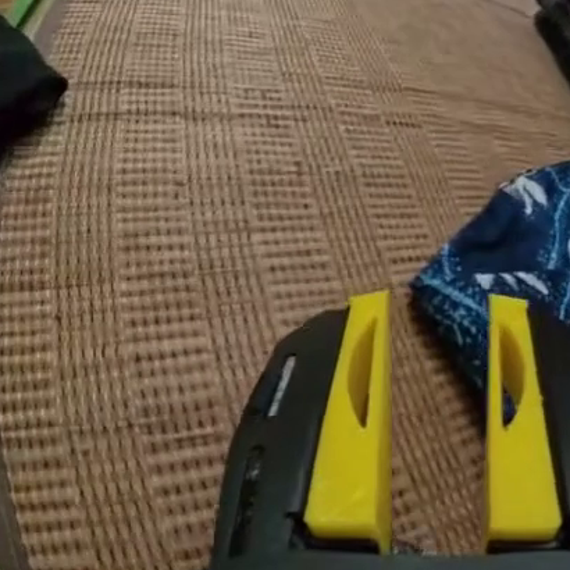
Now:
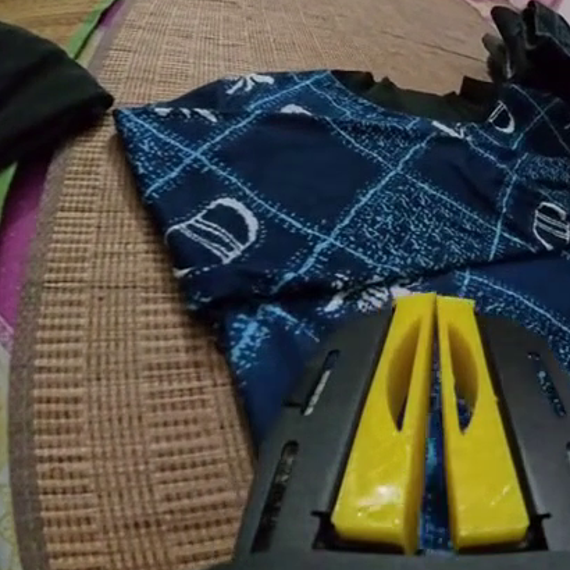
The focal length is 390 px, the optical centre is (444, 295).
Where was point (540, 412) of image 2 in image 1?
on the gripper
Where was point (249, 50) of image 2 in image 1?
out of view
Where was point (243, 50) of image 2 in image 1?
out of view
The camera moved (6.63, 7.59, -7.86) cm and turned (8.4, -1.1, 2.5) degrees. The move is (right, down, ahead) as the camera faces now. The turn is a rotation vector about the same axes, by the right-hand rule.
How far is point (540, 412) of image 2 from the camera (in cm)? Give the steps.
In image 1: it moves with the camera, so can't triangulate
Depth by eye ~ 8.2 cm
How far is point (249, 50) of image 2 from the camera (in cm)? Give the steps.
In image 1: out of view, so can't triangulate
Depth by eye ~ 38.5 cm
